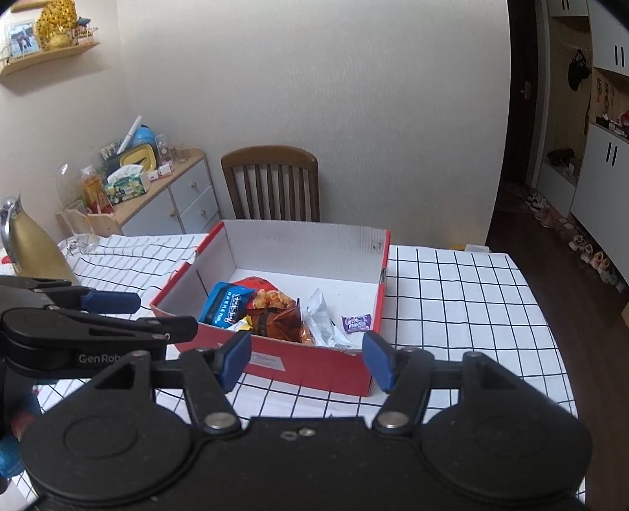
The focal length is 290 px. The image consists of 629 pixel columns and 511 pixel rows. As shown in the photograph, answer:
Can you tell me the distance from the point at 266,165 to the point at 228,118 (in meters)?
0.260

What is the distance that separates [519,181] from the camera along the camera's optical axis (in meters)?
2.346

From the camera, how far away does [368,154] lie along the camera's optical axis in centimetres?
108.4

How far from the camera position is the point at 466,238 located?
4.036 ft

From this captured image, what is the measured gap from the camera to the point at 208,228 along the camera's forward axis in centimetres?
125.2

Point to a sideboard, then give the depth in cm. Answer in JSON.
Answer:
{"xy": [173, 197], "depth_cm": 99.1}

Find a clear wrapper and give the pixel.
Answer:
(322, 318)

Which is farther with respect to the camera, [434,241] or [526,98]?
[526,98]

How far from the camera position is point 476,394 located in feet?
0.199

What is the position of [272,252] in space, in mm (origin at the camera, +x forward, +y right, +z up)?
(496, -61, 27)

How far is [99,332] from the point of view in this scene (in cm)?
11.4

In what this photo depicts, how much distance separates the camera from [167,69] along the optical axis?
0.935 m

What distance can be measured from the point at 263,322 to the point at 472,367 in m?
0.293

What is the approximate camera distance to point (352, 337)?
399mm

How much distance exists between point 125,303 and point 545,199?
3.000m

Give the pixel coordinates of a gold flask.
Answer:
[32, 244]

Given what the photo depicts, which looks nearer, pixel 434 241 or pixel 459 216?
pixel 459 216

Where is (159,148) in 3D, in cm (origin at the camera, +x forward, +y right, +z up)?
(106.0, -63.5, 51.0)

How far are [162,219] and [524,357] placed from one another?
1073mm
